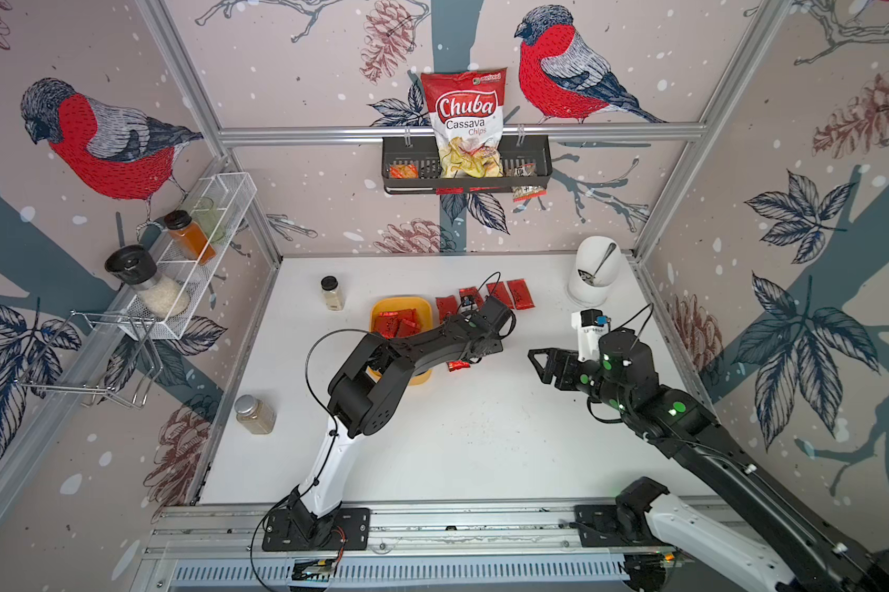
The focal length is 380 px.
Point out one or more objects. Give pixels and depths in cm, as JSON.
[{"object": "metal spoon", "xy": [589, 278], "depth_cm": 110.2}, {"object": "green item on shelf", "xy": [208, 217], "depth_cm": 76.8}, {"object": "black lid rice jar", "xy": [167, 299], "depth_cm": 66.2}, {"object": "orange spice bottle", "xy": [191, 241], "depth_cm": 74.6}, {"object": "white utensil cup", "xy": [596, 268], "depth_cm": 105.4}, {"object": "black cap spice jar", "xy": [333, 296], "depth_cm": 104.4}]
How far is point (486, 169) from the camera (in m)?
0.891
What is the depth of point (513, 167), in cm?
94.0
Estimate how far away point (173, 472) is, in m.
0.805
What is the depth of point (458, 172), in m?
0.879
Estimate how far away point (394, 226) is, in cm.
121.0
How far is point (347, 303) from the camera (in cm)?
111.3
